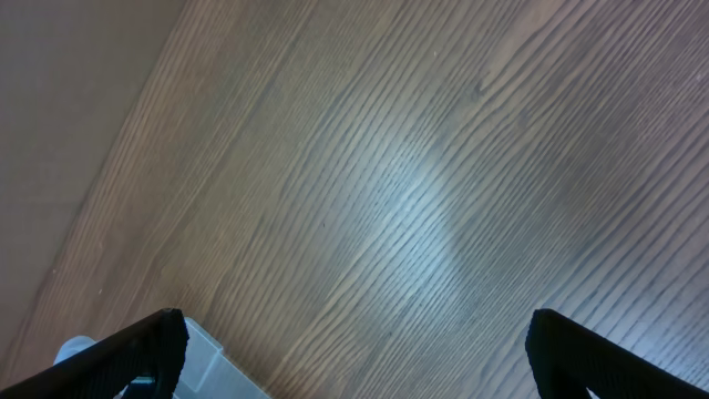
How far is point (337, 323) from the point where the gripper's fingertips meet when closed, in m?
0.315

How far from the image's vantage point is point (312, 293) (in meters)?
0.402

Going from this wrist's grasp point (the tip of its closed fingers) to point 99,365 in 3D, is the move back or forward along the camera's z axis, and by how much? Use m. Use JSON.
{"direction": "back", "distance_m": 0.028}

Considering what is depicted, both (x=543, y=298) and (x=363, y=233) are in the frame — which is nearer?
(x=543, y=298)

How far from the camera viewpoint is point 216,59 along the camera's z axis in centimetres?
44.3

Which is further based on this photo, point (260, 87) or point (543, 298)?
point (260, 87)

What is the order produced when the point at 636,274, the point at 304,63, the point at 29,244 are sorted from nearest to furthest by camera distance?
the point at 636,274 < the point at 304,63 < the point at 29,244

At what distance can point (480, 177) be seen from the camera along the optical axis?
0.345 m

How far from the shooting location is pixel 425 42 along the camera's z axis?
0.361m

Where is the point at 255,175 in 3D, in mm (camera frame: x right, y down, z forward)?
(-113, -26, 425)

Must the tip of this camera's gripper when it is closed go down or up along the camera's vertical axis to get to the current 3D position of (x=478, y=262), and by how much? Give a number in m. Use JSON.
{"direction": "down", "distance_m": 0.027}

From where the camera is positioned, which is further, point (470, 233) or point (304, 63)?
point (304, 63)

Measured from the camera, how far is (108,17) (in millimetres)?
407

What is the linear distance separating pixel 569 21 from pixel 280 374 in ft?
1.534

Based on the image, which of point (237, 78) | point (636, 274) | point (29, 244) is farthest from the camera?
point (29, 244)

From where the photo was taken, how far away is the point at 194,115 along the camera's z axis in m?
0.454

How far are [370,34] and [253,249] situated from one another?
0.903 ft

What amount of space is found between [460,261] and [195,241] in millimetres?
321

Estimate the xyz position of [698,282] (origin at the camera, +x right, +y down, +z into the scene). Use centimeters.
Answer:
(28.4, 6.9, 29.1)

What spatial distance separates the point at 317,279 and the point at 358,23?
11.09 inches

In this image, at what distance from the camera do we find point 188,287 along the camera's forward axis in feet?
1.502

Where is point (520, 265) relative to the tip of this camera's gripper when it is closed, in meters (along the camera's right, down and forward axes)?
(0.158, 0.028, 0.239)

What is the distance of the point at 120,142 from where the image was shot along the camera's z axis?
0.495 m

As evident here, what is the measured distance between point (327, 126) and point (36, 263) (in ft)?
1.602

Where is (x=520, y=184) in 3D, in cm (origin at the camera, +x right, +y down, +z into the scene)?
(15.7, -1.3, 33.4)

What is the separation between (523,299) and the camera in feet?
1.094

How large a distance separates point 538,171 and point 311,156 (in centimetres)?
22.9
